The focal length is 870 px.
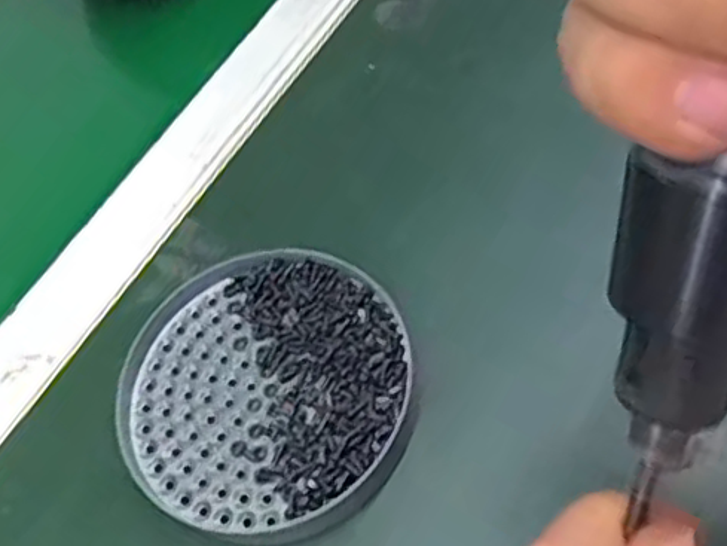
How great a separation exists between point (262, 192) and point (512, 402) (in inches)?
5.97

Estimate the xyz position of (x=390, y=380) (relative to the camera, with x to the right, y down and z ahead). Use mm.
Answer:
(10, 41, 331)

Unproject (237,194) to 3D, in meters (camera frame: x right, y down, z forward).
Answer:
(-0.058, -0.037, 0.407)

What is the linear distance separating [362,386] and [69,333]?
13.8 cm

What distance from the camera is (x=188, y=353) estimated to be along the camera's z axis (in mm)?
359

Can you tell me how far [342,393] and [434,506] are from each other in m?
0.054

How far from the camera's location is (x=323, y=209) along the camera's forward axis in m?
0.393

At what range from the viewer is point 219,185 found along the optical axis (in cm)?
41.0

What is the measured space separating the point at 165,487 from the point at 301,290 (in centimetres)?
9.1

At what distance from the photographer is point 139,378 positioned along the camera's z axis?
1.170 ft

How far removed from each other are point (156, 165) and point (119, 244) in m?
0.048

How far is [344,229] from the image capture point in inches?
15.12

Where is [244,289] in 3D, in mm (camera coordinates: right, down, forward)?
(-49, 7, 366)

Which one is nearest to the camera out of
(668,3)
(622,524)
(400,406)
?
(668,3)

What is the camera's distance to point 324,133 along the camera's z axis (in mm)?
412

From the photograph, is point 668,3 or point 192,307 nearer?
point 668,3

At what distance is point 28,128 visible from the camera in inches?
21.15

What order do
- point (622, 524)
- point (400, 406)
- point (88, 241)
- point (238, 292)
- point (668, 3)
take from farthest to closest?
1. point (88, 241)
2. point (238, 292)
3. point (400, 406)
4. point (622, 524)
5. point (668, 3)

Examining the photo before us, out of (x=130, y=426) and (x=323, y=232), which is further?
(x=323, y=232)

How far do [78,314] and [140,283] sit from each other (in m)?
0.029

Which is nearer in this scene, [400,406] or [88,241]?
[400,406]

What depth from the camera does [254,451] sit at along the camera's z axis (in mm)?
332

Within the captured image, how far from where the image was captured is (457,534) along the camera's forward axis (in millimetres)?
320
